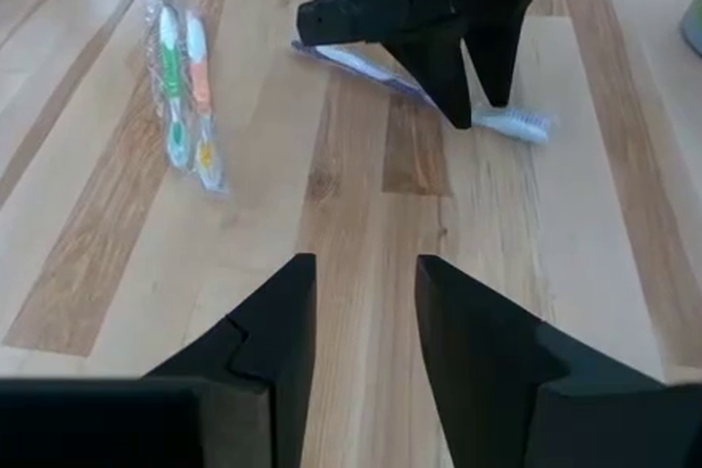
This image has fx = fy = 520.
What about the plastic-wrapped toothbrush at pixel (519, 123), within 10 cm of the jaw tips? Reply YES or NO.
NO

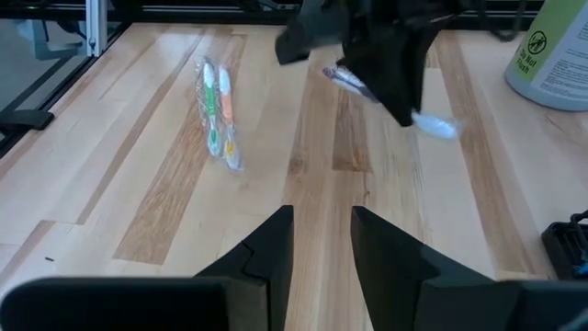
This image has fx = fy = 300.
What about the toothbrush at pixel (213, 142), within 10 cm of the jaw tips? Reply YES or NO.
NO

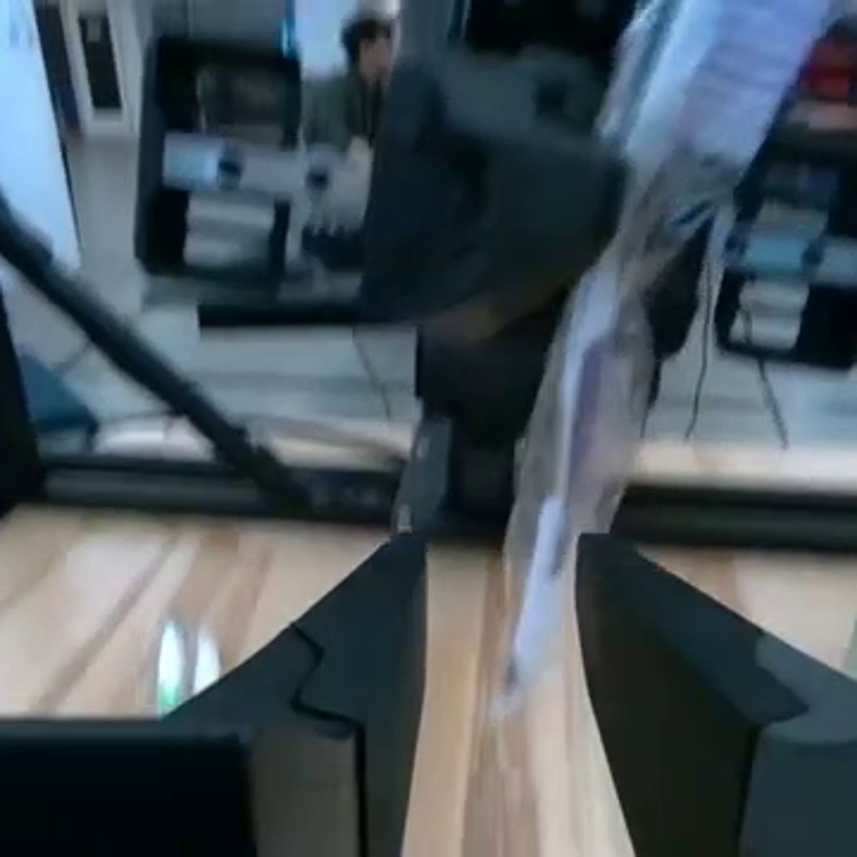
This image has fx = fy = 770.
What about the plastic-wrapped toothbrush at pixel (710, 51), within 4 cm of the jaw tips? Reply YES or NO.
NO

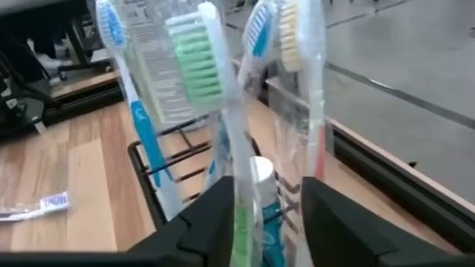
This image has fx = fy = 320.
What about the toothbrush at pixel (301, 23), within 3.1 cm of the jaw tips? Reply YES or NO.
NO

